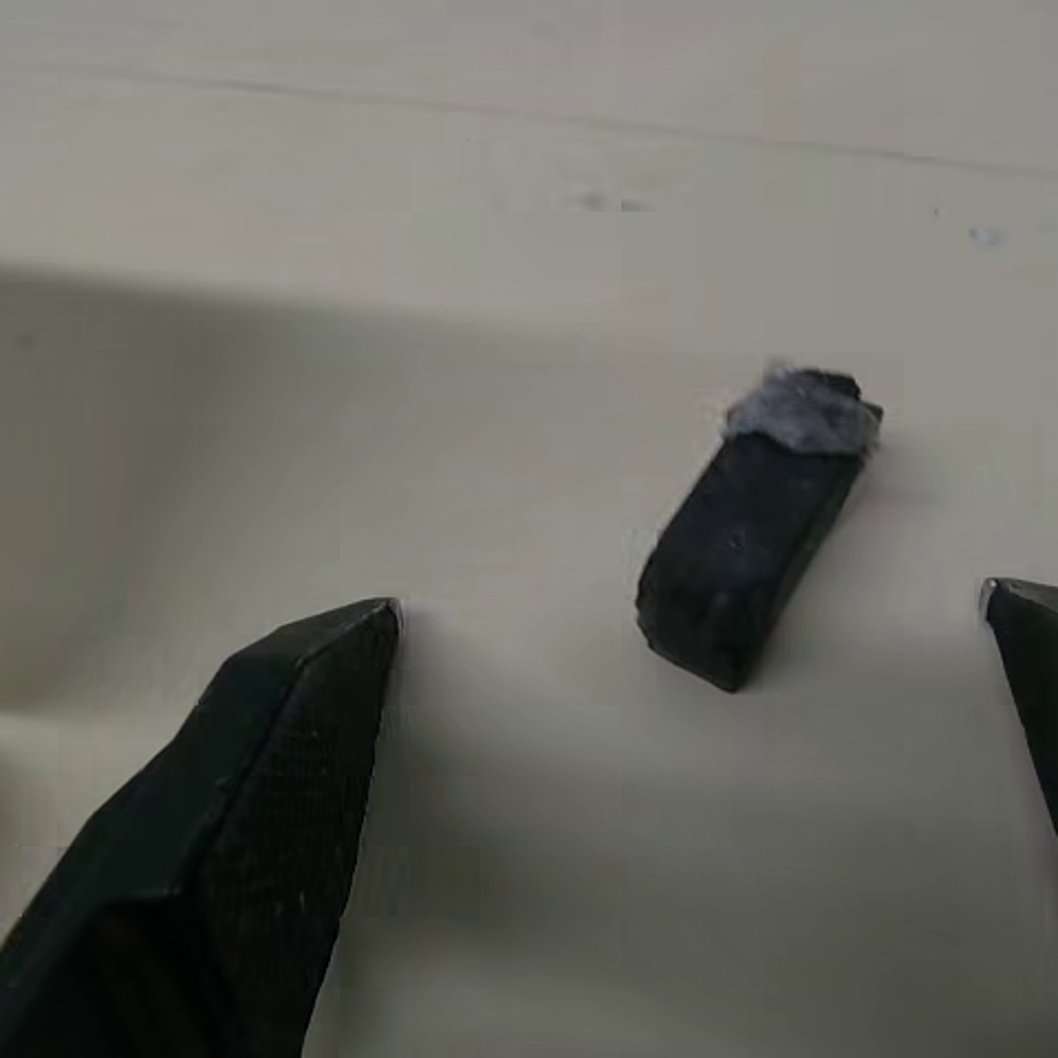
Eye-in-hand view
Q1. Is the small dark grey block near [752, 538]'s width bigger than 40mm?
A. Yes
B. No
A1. B.

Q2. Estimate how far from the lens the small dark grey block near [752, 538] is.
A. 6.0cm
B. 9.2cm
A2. B.

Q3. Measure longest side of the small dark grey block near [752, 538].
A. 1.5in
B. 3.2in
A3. A.

